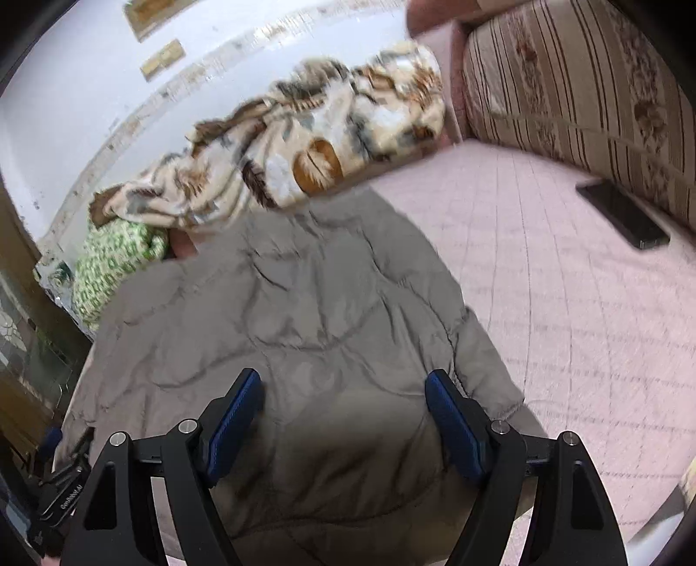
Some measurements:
Camera-to-pixel 196,242 range? Tell me briefly.

Depth: 61 cm.

Can you tell how far pixel 239,122 is from the camera? Tell me briefly.

56 cm, roughly.

which is deeper pixel 138,313 or pixel 433,298
Tell me briefly.

Probably pixel 138,313.

What's farther from the viewpoint: pixel 263,78 or pixel 276,524? Tell me briefly.

My answer is pixel 263,78.

Find the distance between pixel 428,389 and the camera. Tell me briefly.

The depth is 10 cm.

What's the distance between pixel 196,242 and pixel 263,78? Tell me briefly.

Straight line: 59 cm.

